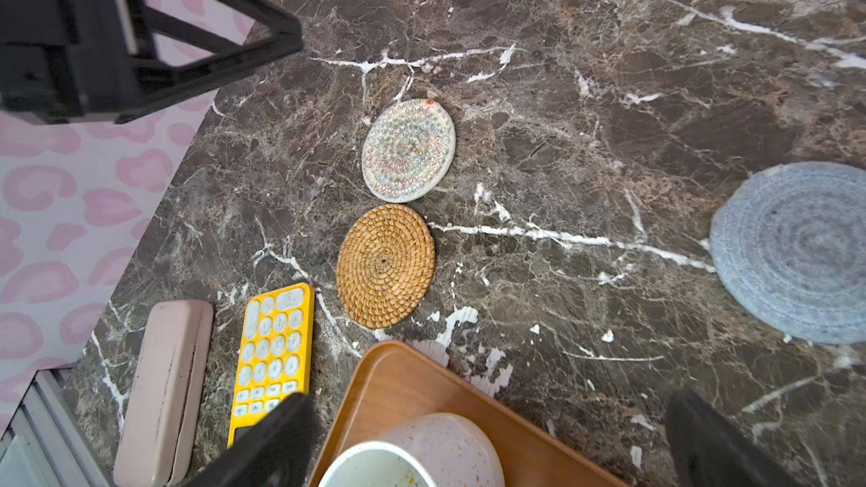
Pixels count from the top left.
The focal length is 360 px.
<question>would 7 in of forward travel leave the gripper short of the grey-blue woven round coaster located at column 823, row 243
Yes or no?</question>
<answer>no</answer>
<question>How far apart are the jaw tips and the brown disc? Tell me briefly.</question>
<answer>Something like 10.2 in.</answer>
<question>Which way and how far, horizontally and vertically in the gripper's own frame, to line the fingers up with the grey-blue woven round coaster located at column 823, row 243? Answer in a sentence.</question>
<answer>It's 8.1 in right and 1.2 in down in the gripper's frame.</answer>
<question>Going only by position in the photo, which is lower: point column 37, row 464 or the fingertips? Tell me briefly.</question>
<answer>Point column 37, row 464 is lower in the photo.</answer>
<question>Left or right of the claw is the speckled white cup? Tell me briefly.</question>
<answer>Confirmed: left.</answer>
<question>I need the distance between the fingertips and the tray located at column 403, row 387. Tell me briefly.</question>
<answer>About 9.2 in.</answer>
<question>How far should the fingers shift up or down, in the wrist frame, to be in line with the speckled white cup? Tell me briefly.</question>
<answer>It's 4.2 in down.</answer>
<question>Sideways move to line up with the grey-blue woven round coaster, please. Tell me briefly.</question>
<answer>For the grey-blue woven round coaster: 8.1 in right.</answer>
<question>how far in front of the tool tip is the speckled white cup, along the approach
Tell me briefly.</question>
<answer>Approx. 1.7 in.</answer>
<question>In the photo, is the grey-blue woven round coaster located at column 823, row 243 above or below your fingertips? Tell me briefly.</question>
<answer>The grey-blue woven round coaster located at column 823, row 243 appears above the fingertips in the photo.</answer>
